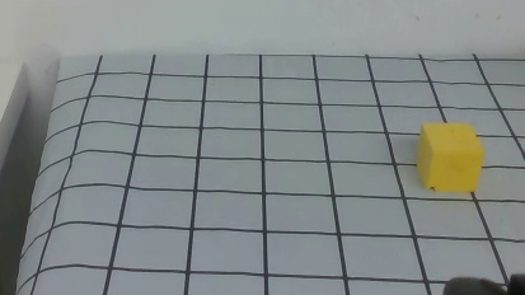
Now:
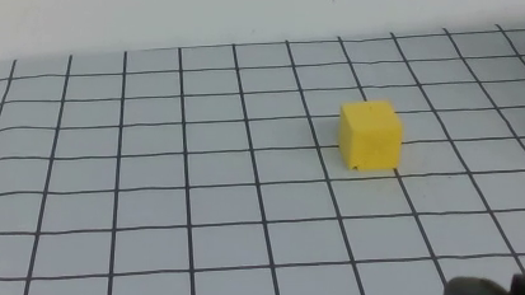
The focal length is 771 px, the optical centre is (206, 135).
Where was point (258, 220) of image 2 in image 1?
[333, 232]
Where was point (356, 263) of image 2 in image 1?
[429, 283]
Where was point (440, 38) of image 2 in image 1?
[524, 64]
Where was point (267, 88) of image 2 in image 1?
[346, 101]
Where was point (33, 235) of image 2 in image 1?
[115, 227]
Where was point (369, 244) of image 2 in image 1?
[442, 265]
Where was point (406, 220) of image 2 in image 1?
[481, 245]
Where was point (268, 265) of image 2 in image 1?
[341, 276]
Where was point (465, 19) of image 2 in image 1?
out of view
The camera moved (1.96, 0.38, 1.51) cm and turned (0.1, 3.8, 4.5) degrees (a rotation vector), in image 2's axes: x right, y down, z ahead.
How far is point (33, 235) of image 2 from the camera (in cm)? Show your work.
Same point in image 1: (115, 227)
Lens distortion: small
Without the rotation = (115, 227) rotated by (-0.1, -3.8, -4.5) degrees = (70, 238)
Shift in x = 70 - 33 = 37 px
Pixels from centre = 70 - 206 = -136 px
Depth = (focal length * move right - pixels from centre * move ahead) / shift = (771 * 1.96 - (-136) * 1.51) / 37 = (1511.16 - (-205.36)) / 37 = 1716.52 / 37 = 46.4 cm
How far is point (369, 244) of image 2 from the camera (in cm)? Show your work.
Same point in image 1: (442, 265)
Lens distortion: small
Without the rotation = (442, 265) rotated by (-0.1, -3.8, -4.5) degrees = (396, 247)
Shift in x = 396 - 369 = 27 px
Pixels from centre = 396 - 206 = 190 px
Depth = (focal length * move right - pixels from centre * move ahead) / shift = (771 * 1.96 - 190 * 1.51) / 27 = (1511.16 - 286.9) / 27 = 1224.26 / 27 = 45.3 cm
